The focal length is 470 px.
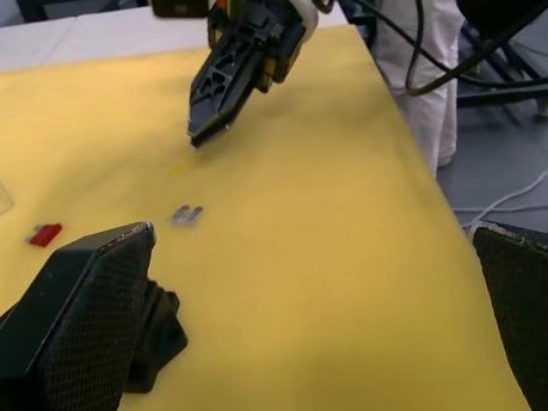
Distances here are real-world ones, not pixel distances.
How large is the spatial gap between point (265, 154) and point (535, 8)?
0.191 meters

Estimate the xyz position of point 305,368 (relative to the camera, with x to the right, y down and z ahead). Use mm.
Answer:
(13, 69, 201)

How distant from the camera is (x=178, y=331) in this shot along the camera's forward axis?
222 millimetres

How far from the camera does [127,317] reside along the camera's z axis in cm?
8.5

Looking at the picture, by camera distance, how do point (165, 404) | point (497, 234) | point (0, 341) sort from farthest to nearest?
point (165, 404), point (497, 234), point (0, 341)

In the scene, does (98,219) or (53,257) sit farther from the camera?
(98,219)

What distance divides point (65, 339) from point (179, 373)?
156 millimetres

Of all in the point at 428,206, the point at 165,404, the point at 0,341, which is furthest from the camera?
the point at 428,206

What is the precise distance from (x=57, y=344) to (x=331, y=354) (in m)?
0.160

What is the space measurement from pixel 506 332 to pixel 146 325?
157 mm

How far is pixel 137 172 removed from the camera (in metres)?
0.340

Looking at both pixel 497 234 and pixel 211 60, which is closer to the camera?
pixel 497 234

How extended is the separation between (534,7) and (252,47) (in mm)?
174

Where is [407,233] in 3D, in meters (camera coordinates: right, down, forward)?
(0.073, 0.015, 0.258)

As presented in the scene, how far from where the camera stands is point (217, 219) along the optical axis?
0.939ft

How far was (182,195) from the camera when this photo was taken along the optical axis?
31.0cm

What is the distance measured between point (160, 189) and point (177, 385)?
15.0 centimetres

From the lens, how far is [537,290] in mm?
79

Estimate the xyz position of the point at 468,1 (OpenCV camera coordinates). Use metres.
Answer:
(0.121, -0.127, 0.289)

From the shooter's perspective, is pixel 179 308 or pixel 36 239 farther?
pixel 36 239

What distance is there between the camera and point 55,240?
11.57 inches

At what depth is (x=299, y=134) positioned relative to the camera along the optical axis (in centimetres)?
35.0

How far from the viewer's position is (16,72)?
536 millimetres
